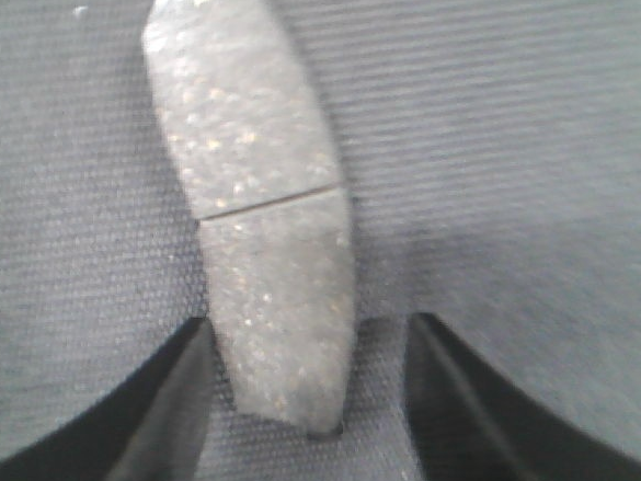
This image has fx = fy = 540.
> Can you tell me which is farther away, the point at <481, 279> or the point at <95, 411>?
point at <481, 279>
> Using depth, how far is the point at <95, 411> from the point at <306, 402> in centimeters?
6.0
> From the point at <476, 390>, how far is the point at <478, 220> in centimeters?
6.6
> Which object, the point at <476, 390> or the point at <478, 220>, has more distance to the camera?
point at <478, 220>
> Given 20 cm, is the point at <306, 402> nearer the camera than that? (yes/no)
Yes
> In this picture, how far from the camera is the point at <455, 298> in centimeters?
14.7
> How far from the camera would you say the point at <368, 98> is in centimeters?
13.5
